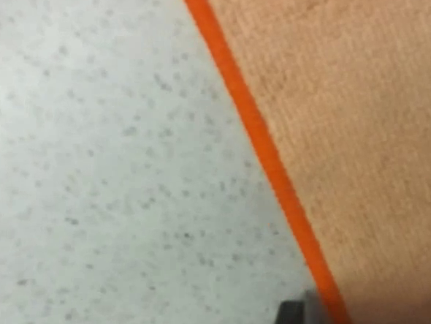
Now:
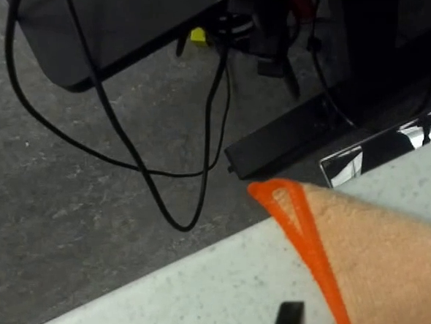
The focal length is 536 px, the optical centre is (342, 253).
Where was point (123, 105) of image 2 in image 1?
out of view
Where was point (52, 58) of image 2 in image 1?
out of view
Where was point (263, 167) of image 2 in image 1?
out of view
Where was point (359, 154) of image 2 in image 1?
out of view
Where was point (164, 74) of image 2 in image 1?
out of view
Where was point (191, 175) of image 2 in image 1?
out of view
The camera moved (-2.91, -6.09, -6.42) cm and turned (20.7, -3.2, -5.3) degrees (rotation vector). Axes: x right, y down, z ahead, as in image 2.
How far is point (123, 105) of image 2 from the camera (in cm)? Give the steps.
Same point in image 1: out of view, so can't triangulate
Depth by eye ≈ 117.0 cm
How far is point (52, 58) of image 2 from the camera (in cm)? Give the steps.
Same point in image 1: out of view, so can't triangulate
Depth by eye ≈ 37.9 cm
